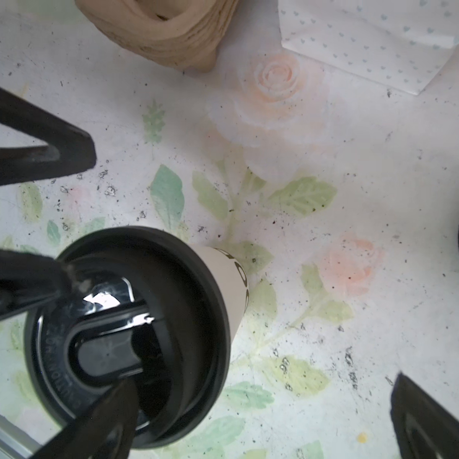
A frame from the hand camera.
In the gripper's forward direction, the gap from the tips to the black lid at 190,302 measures 1.7 centimetres.
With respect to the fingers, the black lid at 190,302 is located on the left.
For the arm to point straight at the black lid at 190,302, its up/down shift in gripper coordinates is 2.4 centimetres up.
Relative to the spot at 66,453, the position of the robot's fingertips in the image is higher.
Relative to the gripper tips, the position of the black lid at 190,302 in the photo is higher.
